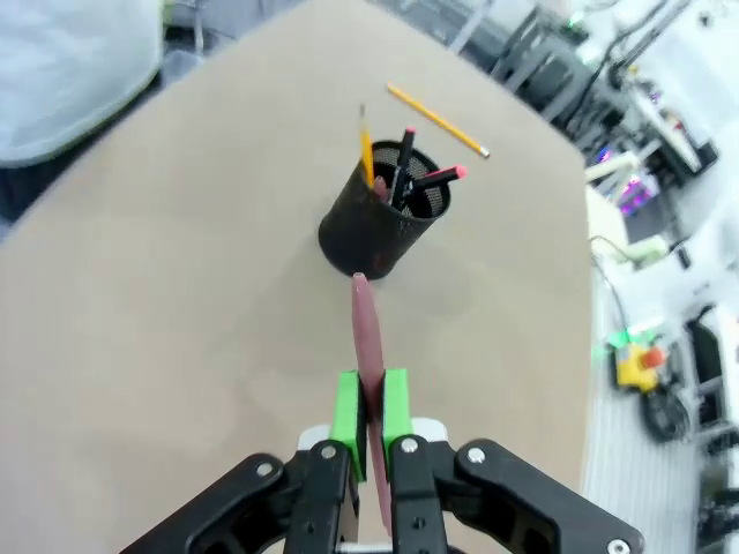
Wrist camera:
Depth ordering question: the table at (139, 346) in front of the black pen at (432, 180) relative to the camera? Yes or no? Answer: Yes
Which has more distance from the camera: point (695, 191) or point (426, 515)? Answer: Point (695, 191)
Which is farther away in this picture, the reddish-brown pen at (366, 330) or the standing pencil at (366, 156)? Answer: The standing pencil
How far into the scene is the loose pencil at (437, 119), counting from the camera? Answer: Approx. 0.561 m
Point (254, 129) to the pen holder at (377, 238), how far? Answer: Approx. 0.197 m
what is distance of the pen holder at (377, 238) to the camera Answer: Approx. 0.336 m
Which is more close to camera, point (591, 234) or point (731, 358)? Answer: Point (731, 358)
